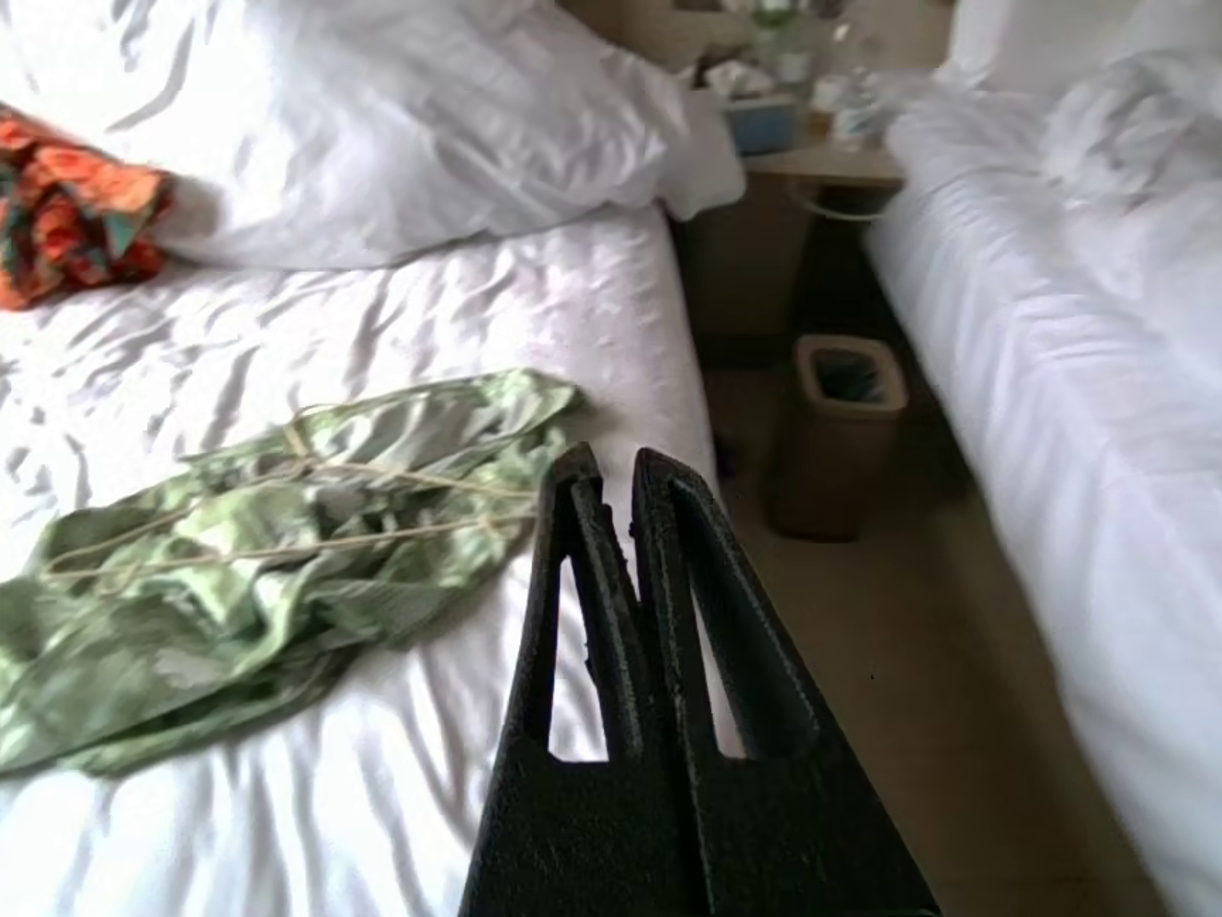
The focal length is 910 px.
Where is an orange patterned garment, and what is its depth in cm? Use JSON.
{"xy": [23, 214], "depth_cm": 101.1}
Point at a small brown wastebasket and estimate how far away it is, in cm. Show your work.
Pixel: (846, 387)
Edges: (812, 539), (859, 338)
Size in the image = √((859 - 812)² + (539 - 338)²) = 206 px
Real size ≈ 37.4 cm
Depth = focal length · real size / size in the image = 910 · 37.4 / 206 = 165.2 cm
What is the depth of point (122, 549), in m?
0.724
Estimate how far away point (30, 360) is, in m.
0.966
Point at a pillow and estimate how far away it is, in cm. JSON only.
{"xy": [375, 129], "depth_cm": 106.9}
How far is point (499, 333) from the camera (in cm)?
103.4
